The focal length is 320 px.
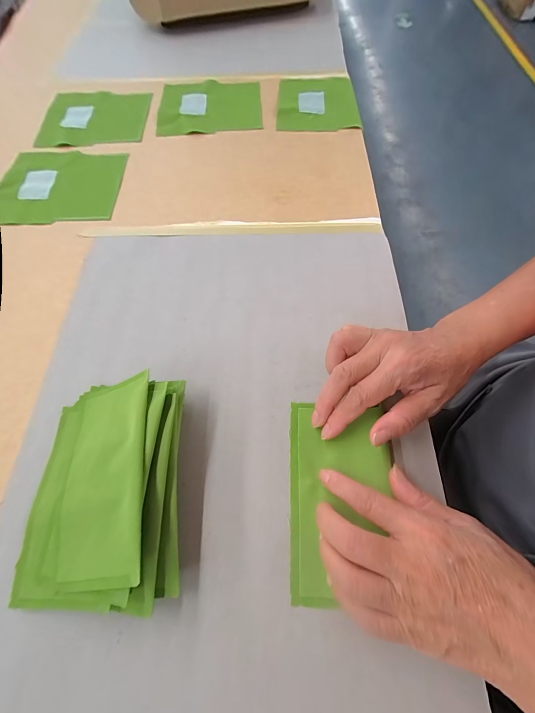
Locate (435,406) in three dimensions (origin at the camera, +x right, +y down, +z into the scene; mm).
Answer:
(133, 39, 251)

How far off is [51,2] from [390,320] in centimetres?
83.5

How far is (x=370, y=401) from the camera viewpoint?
250 millimetres

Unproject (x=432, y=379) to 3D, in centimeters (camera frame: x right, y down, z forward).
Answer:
(13.1, 1.8, 25.2)

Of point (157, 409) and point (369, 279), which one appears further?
point (369, 279)

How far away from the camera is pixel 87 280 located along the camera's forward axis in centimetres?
37.0

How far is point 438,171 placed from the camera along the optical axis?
1.55 metres

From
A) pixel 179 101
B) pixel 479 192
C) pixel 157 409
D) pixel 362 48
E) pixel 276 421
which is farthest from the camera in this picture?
pixel 362 48

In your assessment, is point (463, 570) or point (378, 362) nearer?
point (463, 570)

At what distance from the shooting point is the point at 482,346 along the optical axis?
10.54 inches

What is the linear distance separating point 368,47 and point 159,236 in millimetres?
2579

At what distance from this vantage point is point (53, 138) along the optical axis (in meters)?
0.47

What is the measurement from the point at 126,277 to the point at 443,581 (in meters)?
0.40

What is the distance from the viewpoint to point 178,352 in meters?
0.32

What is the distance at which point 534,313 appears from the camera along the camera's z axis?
273 mm

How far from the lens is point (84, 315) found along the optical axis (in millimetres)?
349

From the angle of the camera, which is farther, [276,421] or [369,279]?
[369,279]

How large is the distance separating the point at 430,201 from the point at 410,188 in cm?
11.1

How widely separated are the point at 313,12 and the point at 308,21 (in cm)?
1.9

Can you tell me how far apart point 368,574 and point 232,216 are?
15.41 inches

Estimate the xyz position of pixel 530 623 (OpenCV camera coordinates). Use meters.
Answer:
(0.143, 0.145, 0.172)

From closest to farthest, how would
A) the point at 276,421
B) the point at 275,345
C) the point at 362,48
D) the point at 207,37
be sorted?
1. the point at 276,421
2. the point at 275,345
3. the point at 207,37
4. the point at 362,48

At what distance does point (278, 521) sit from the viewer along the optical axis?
0.26 metres
